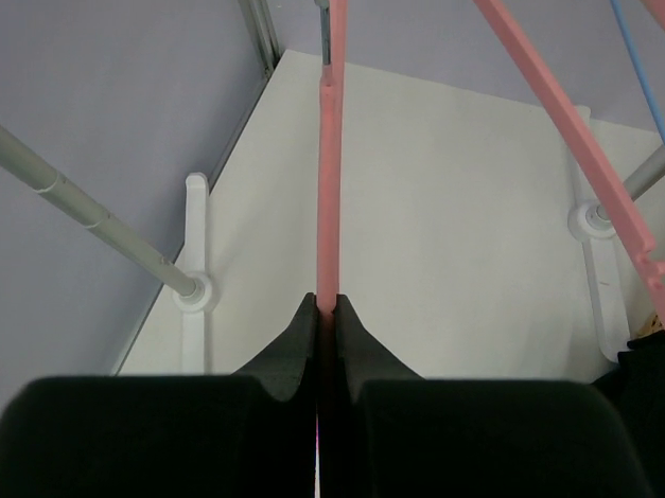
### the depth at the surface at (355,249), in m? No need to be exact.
approx. 0.58 metres

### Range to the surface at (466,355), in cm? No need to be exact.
approx. 52 centimetres

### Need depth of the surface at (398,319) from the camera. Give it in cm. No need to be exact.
approx. 54 centimetres

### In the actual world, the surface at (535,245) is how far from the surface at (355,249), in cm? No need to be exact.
approx. 25 centimetres

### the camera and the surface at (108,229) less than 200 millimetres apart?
no

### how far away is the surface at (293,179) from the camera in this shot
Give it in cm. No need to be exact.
approx. 64 centimetres

